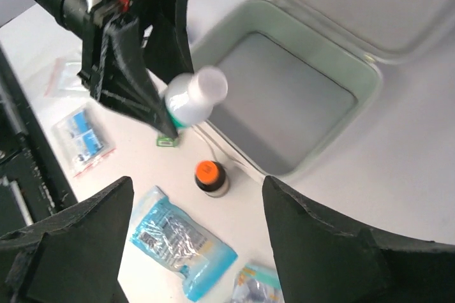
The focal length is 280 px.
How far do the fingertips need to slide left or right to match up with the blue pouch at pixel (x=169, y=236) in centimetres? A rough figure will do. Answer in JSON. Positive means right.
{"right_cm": -5}
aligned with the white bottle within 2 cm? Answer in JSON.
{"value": true}
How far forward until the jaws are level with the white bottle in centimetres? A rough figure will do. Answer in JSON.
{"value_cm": 9}
